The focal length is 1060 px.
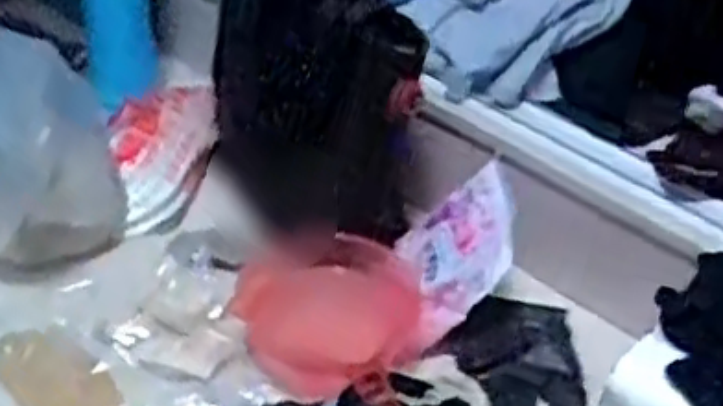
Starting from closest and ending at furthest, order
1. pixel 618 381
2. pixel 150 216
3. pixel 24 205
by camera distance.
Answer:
1. pixel 618 381
2. pixel 24 205
3. pixel 150 216

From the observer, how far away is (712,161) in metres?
0.875

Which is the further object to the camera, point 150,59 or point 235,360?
point 150,59

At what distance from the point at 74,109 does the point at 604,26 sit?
49.2 centimetres

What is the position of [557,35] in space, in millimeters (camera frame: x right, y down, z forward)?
(188, -160, 1009)

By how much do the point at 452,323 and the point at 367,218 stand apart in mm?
218

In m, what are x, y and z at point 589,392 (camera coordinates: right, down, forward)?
(0.196, 0.163, 0.899)

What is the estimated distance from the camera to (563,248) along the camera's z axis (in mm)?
954

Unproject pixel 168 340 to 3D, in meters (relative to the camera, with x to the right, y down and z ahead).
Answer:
(-0.159, 0.114, 0.881)

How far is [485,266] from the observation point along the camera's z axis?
2.919ft

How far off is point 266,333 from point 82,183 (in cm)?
21.6

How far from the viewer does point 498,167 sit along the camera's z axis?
947 millimetres

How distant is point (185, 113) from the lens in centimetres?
107.8

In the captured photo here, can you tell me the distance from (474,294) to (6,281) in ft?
1.401

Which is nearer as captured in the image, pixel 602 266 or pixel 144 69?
pixel 602 266

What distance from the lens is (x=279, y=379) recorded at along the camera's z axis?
0.852 metres

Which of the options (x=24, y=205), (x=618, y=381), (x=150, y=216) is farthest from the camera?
(x=150, y=216)

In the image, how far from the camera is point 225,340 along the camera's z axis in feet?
2.800

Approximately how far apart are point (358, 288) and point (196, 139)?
0.265 m

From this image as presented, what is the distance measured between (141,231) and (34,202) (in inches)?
5.50

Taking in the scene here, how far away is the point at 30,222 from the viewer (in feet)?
3.105

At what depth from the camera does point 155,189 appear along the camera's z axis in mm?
1064

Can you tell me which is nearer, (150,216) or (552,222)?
(552,222)
